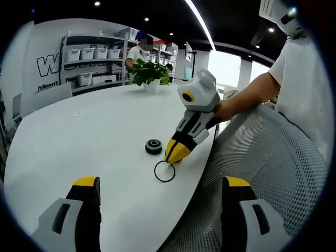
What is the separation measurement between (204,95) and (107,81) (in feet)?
8.87

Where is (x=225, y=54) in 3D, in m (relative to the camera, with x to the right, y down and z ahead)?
(3.085, -3.846, 4.162)

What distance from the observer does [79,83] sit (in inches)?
65.80

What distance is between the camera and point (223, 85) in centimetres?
490.0

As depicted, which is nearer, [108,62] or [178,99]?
[178,99]

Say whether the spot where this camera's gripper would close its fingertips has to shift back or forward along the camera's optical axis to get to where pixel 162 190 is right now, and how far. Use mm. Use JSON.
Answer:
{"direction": "forward", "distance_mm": 69}

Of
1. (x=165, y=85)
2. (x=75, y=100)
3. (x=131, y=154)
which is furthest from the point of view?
(x=165, y=85)

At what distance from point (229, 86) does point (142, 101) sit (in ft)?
18.64

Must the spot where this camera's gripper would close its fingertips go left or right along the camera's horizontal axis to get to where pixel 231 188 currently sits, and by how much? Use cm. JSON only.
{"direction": "right", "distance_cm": 5.6}

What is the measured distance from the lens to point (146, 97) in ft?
2.56

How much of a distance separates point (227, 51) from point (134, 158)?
6.28m

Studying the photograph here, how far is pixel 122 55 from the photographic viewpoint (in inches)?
87.16

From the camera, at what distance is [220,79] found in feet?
15.99

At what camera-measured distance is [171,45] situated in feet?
12.51

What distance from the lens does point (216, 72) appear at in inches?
189.81

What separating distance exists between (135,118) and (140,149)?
0.654 feet

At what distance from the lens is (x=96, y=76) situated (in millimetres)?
2185

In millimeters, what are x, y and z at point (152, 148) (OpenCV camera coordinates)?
(-31, 49, 263)

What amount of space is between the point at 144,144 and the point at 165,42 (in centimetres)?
516.3

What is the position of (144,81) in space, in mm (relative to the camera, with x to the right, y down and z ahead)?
(-178, -391, 863)

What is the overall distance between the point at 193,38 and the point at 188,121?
5.52 meters

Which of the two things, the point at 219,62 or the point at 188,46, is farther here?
the point at 219,62

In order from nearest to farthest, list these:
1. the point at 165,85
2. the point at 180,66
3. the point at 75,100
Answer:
the point at 75,100, the point at 165,85, the point at 180,66

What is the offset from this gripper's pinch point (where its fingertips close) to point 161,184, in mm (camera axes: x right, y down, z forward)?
(-11, 51, 80)

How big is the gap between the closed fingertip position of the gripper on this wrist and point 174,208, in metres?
0.09

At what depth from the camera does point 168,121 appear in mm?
454

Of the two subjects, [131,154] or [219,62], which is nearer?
[131,154]
